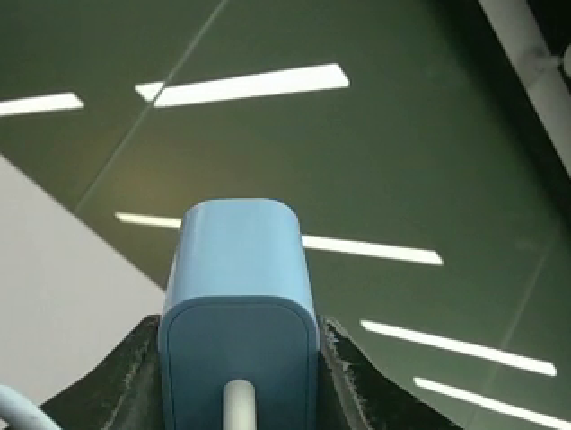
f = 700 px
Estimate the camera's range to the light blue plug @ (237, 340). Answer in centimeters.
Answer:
The light blue plug @ (237, 340) sits about 12.0 cm away.
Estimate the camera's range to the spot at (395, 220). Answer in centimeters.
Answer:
The spot at (395, 220) sits about 124.3 cm away.
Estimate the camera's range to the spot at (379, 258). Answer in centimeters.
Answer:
The spot at (379, 258) sits about 121.9 cm away.
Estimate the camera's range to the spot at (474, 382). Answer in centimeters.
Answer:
The spot at (474, 382) sits about 141.0 cm away.
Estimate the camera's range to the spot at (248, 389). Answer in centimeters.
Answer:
The spot at (248, 389) sits about 12.1 cm away.
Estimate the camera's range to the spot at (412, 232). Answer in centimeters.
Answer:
The spot at (412, 232) sits about 127.0 cm away.
